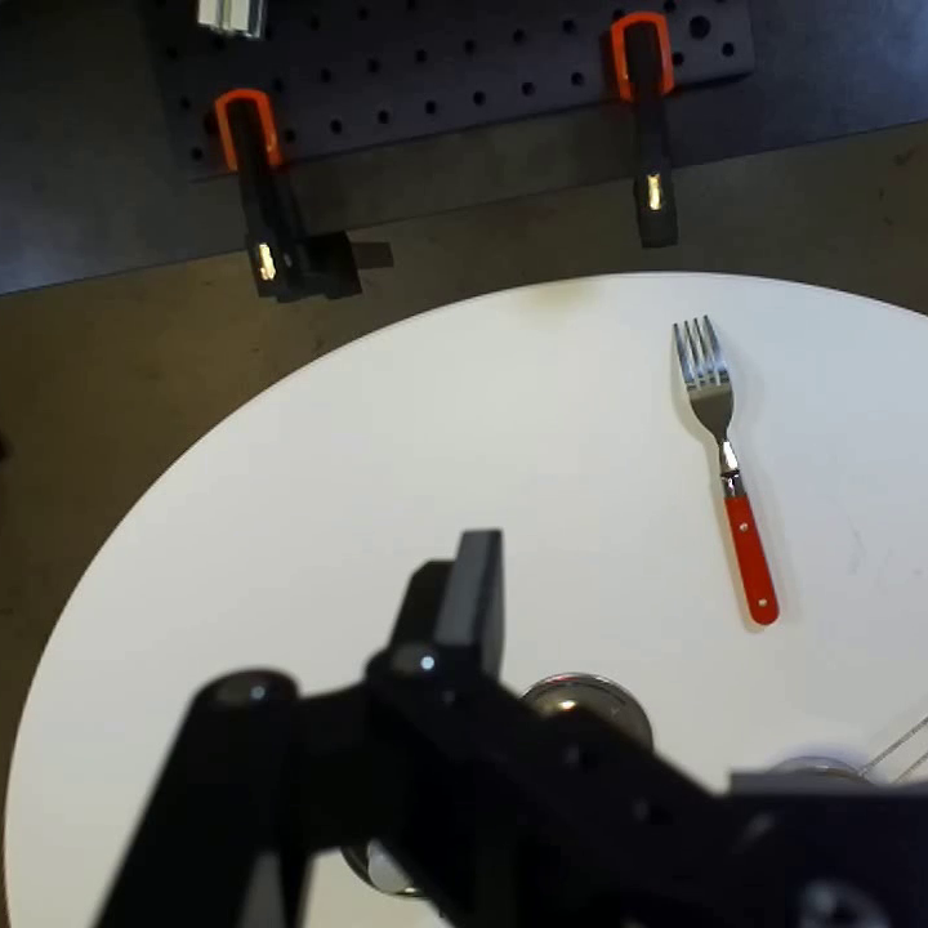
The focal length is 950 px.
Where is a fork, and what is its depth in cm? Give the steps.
Pixel: (708, 382)
Edges: (690, 319), (774, 618)
Span in pixels = sqrt((774 - 690)^2 + (618 - 319)^2) = 311 px
Actual span ≈ 19.0 cm
Distance from the camera = focal length * actual span / span in pixels = 950 * 19.0 / 311 = 58.0 cm
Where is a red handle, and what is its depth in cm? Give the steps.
Pixel: (741, 523)
Edges: (734, 497), (768, 624)
Span in pixels = sqrt((768 - 734)^2 + (624 - 497)^2) = 131 px
Actual span ≈ 8.4 cm
Distance from the camera = focal length * actual span / span in pixels = 950 * 8.4 / 131 = 60.9 cm
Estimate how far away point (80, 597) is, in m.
0.626
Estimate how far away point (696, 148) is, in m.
0.496
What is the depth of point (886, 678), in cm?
59.9
